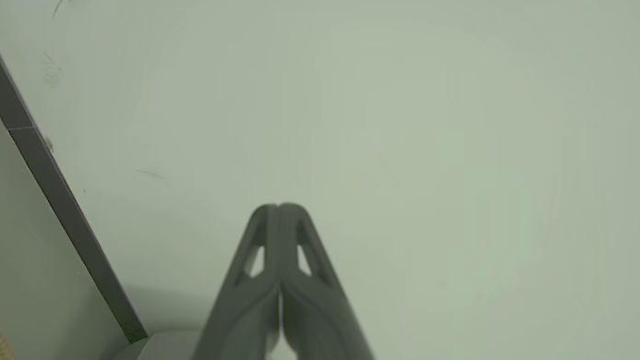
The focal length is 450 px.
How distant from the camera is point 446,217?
63.7 cm

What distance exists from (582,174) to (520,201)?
0.268 ft

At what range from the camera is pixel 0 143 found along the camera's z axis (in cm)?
60.7

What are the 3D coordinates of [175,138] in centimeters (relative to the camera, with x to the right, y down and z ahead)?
(-20.2, -5.8, 61.5)

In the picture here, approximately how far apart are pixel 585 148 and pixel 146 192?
608 mm

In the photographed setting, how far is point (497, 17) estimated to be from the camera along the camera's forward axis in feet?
1.623

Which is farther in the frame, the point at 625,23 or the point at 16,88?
the point at 16,88

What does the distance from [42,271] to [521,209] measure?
0.715 metres

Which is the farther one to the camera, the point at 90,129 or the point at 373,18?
the point at 90,129

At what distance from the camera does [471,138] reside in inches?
22.77

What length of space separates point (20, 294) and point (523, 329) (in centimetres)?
75.8

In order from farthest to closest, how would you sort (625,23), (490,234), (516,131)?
1. (490,234)
2. (516,131)
3. (625,23)

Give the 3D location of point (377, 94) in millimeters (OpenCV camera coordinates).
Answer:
(71, -106, 561)

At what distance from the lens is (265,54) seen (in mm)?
537

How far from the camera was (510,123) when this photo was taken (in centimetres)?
56.2

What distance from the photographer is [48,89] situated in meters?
0.571

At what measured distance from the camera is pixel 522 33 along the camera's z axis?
0.500 metres

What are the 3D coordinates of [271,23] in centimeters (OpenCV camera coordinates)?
(-5.6, -18.2, 51.4)

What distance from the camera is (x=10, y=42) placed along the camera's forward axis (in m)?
0.532

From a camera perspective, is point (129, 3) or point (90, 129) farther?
point (90, 129)

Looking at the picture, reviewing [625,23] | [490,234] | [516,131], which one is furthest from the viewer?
[490,234]

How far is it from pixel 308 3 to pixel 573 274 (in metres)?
0.539

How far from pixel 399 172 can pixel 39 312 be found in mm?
581
